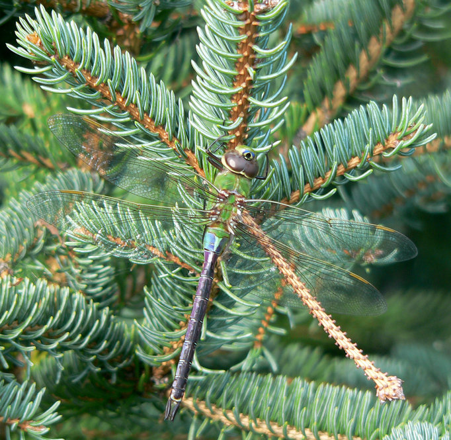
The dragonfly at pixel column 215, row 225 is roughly 9.7 cm across.
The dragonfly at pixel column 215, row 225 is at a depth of 19.1 cm.
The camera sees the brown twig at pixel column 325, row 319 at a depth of 17.0 cm.
